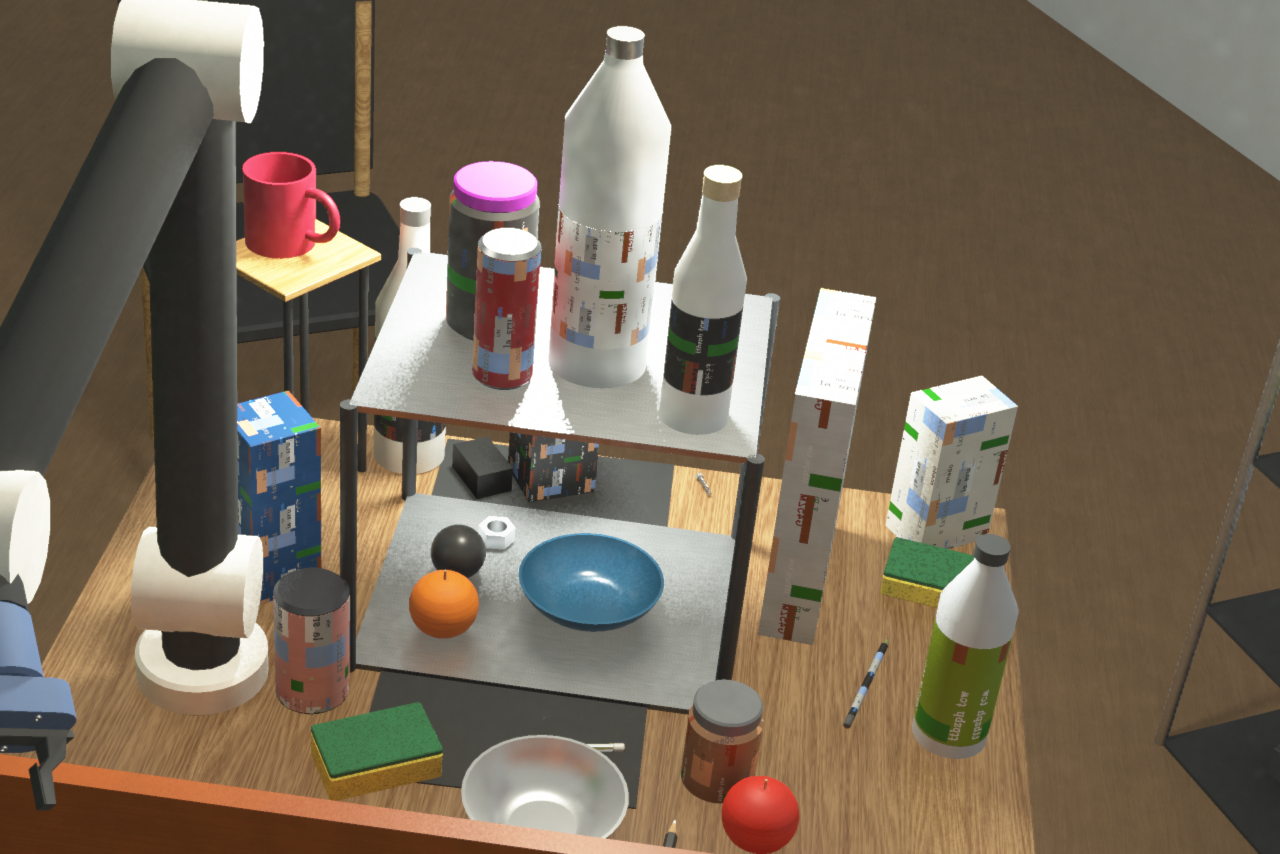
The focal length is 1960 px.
**Question:** i need the depth for the box at [280, 485]
(a) 181 centimetres
(b) 91 centimetres
(c) 46 centimetres
**Answer:** (a)

**Question:** Guess how far the pen at [865, 685] is from the lens.
(a) 185 centimetres
(b) 74 centimetres
(c) 117 centimetres
**Answer:** (a)

**Question:** The bowl at [546, 787] vs the spot at pixel [1269, 599]: is the first one farther from the camera?
(a) No
(b) Yes
**Answer:** (a)

**Question:** Of the two, the spot at pixel [949, 501] and the spot at pixel [527, 778], which one is farther back?
(a) the spot at pixel [527, 778]
(b) the spot at pixel [949, 501]
**Answer:** (b)

